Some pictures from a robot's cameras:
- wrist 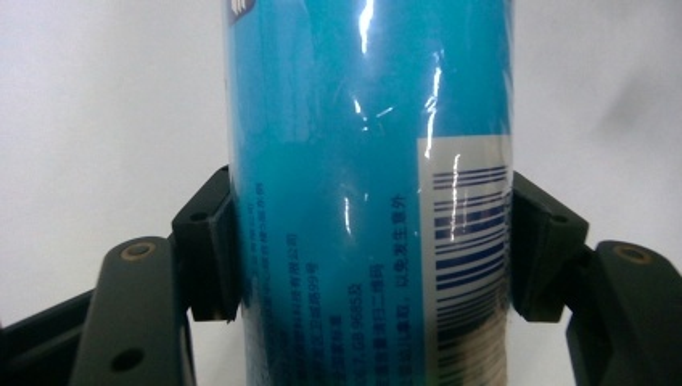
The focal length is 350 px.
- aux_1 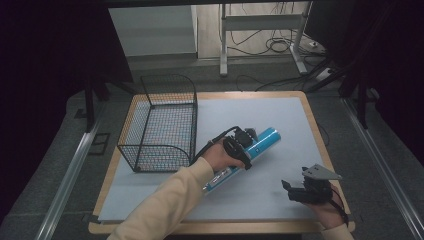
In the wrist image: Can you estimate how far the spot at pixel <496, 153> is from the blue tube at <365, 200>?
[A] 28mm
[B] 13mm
A
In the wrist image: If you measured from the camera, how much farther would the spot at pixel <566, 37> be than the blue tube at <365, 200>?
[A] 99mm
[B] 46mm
A
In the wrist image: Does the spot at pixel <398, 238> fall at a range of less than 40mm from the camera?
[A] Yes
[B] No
B
